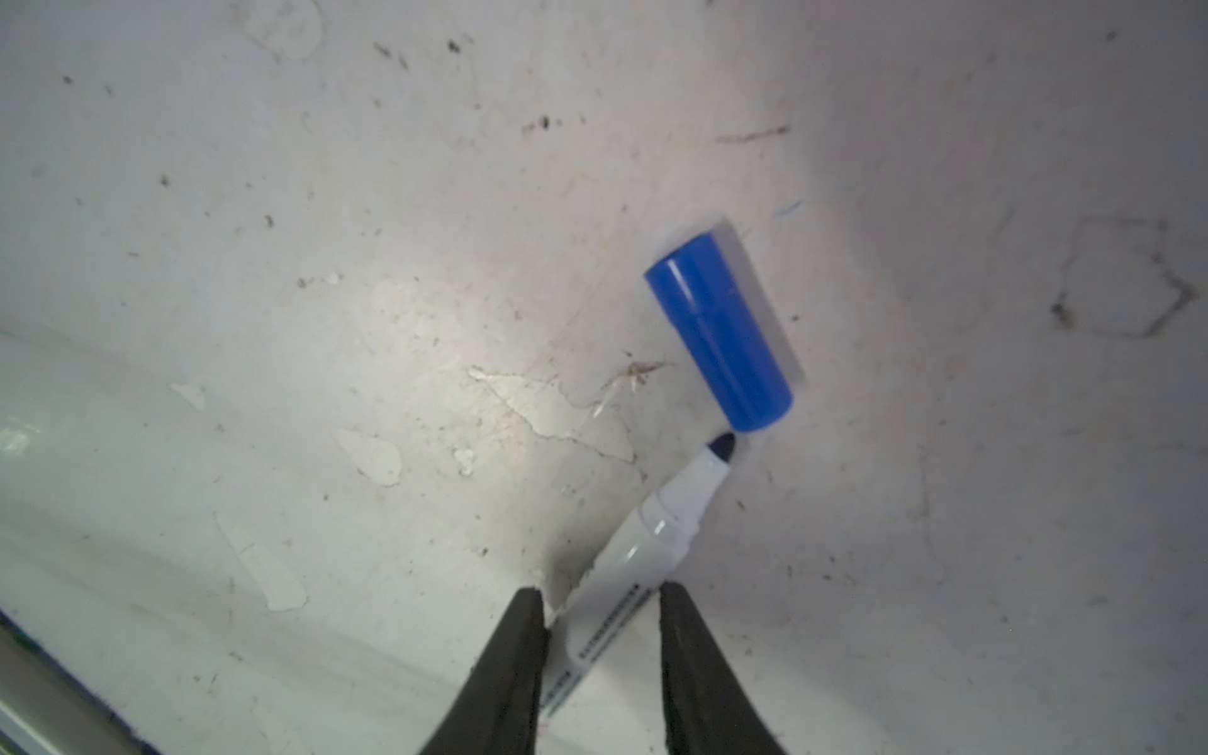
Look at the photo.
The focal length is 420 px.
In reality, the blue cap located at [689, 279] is 1.2 cm wide.
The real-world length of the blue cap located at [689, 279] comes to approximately 3.4 cm.
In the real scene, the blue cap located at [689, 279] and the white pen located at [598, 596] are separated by 5.9 cm, point to point.
